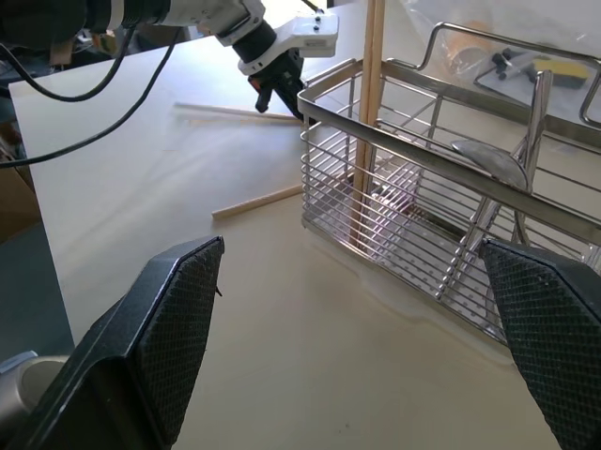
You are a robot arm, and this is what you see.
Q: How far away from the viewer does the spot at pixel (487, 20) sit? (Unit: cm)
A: About 62.2cm from the camera.
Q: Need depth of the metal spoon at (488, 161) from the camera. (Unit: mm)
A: Approximately 182mm.
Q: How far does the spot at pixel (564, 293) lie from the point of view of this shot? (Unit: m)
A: I'd say 0.067m.
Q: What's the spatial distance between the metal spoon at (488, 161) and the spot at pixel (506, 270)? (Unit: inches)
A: approx 4.4in
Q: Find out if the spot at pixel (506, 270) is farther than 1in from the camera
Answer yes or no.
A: yes
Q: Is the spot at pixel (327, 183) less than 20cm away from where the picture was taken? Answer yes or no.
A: no
